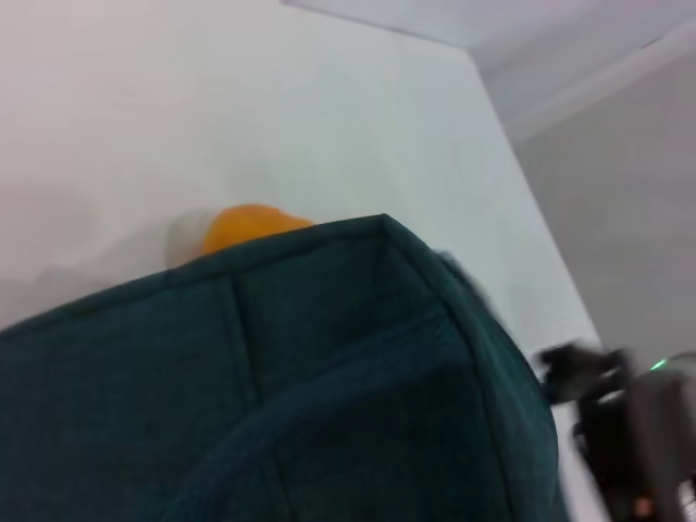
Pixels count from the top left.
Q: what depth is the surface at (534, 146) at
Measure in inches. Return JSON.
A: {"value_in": 59.9}
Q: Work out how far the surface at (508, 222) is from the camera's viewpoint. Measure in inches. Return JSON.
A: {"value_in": 31.2}
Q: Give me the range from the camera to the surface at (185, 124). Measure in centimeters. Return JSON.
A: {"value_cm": 44.2}
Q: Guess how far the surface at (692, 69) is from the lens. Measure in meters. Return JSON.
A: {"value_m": 1.321}
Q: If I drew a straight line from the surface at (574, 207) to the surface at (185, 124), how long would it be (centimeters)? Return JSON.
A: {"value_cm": 125.0}
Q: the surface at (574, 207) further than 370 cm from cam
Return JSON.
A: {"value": false}
